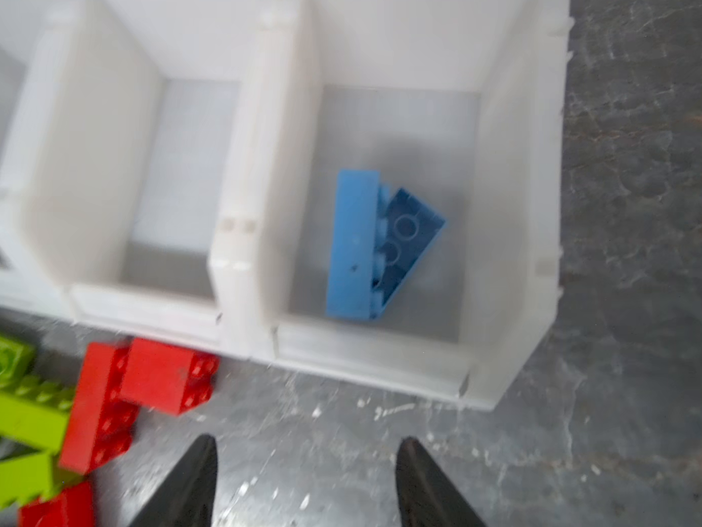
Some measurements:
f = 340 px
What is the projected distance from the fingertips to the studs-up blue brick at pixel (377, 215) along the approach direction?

I'd say 8.5 centimeters.

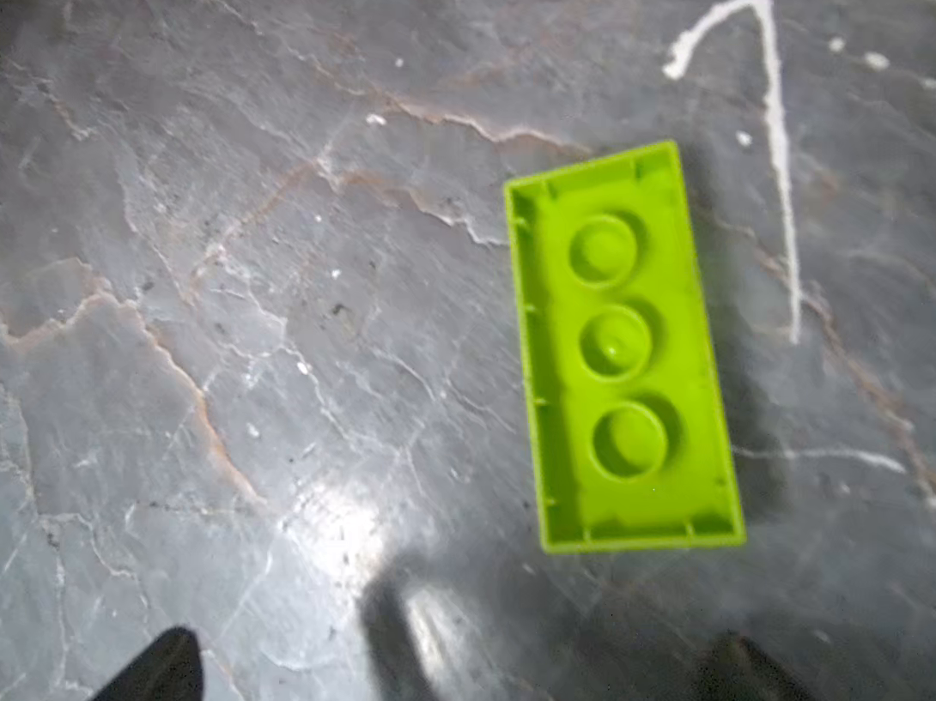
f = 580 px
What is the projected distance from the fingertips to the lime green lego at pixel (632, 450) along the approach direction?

I'd say 1.7 centimeters.

